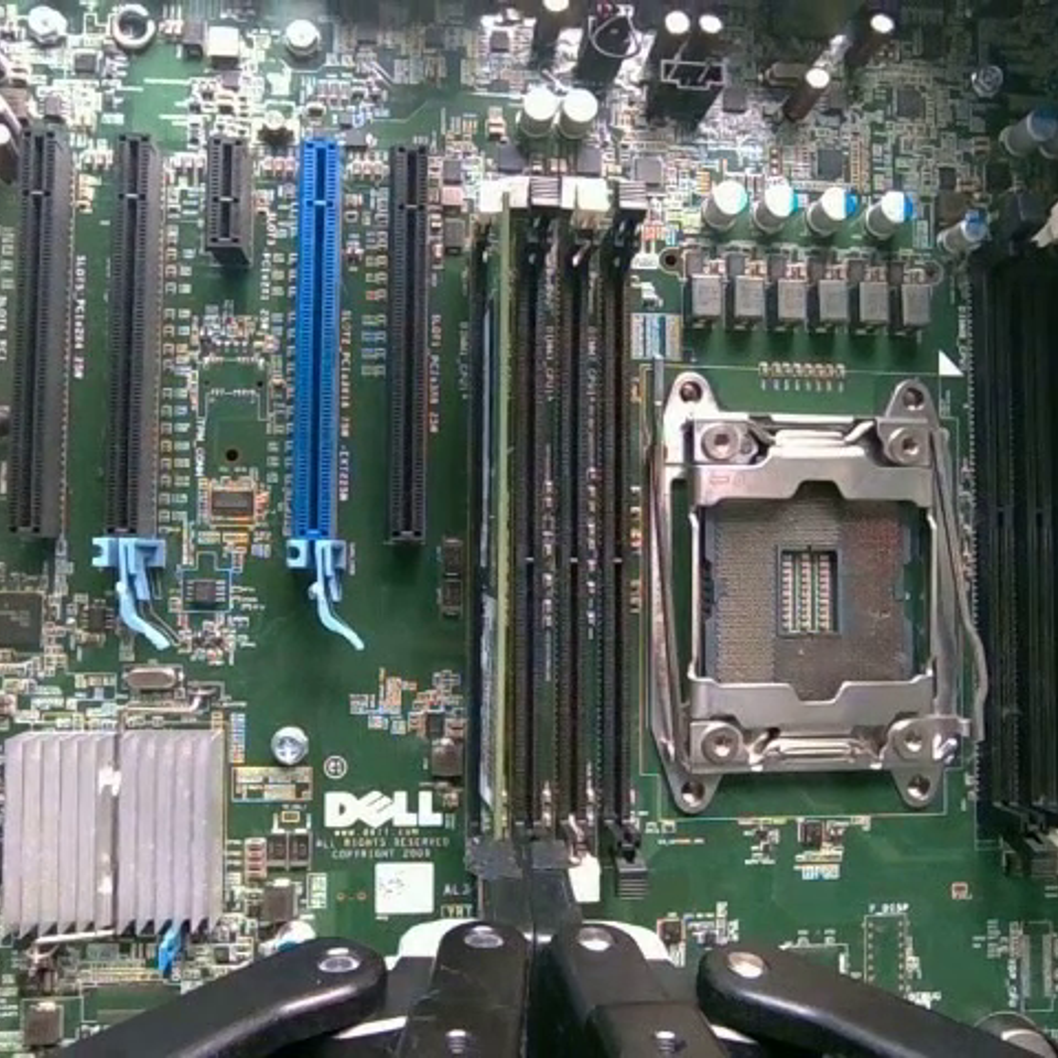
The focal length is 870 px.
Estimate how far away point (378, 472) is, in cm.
20.5
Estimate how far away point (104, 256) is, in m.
0.202
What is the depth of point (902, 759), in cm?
20.6
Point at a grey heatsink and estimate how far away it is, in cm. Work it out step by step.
Location: (115, 816)
Edge pixels: (5, 832), (221, 832)
Span in pixels = 221 - 5 = 216 px
Physical span ≈ 4.6 cm
Depth = focal length * physical span / span in pixels = 870 * 4.6 / 216 = 18.5 cm
